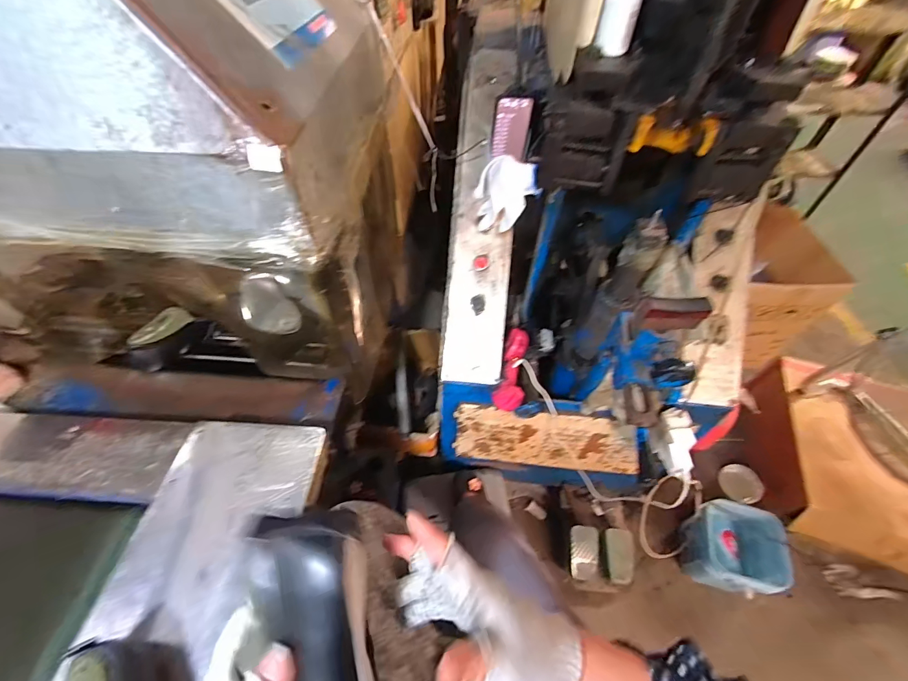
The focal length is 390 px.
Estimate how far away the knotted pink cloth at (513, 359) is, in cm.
88.2
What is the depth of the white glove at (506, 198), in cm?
70.6
